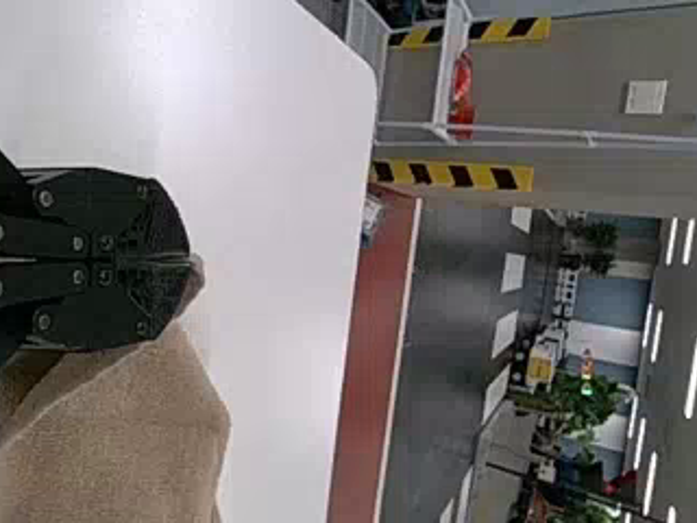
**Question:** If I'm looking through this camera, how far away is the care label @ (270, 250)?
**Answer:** There isn't a care label in this view.

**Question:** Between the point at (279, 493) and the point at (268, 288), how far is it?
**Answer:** Estimated: 240 millimeters.

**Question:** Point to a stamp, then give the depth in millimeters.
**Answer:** The camera can't see the stamp from here.

